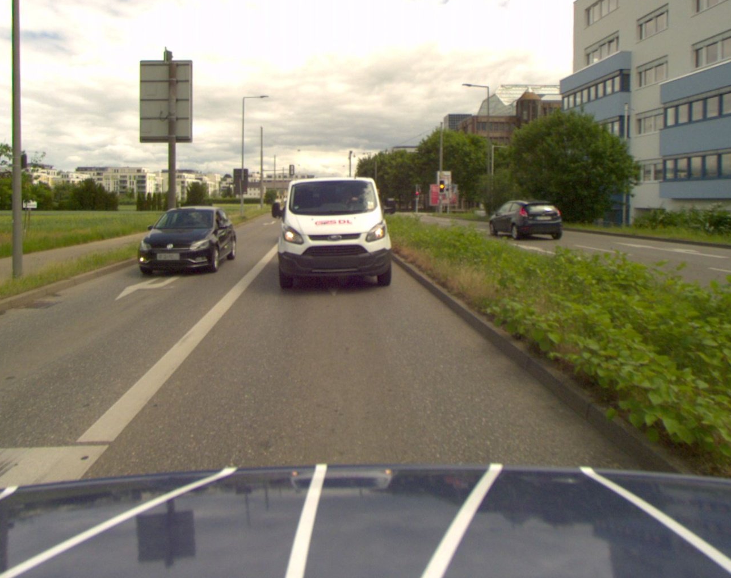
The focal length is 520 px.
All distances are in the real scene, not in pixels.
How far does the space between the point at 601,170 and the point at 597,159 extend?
75 cm

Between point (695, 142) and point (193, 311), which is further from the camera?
point (695, 142)

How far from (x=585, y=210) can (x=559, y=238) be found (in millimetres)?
9292

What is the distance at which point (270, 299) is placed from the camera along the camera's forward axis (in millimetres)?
8846

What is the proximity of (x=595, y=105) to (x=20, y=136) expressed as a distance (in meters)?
46.0

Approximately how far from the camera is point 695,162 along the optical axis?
122 feet

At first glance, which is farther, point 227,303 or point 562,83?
point 562,83

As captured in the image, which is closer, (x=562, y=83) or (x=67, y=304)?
(x=67, y=304)

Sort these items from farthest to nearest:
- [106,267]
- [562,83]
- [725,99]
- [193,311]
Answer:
[562,83] → [725,99] → [106,267] → [193,311]

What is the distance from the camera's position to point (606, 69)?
4251 cm

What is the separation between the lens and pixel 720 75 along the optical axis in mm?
31227

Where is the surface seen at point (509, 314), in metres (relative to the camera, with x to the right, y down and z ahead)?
(1.57, 0.24, 6.09)

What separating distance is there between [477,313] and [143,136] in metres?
18.6

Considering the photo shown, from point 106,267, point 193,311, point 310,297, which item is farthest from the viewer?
point 106,267

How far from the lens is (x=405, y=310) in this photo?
26.0ft

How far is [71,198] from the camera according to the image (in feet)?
242

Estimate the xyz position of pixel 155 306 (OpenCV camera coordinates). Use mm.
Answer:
(-3514, 263, 8392)

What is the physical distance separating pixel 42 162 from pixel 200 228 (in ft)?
62.4

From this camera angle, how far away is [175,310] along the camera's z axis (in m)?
8.12

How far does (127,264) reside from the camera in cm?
1239

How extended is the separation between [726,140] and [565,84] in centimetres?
2128

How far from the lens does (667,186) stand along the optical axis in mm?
36842

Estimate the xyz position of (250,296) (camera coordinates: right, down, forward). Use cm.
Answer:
(-208, 11, 905)
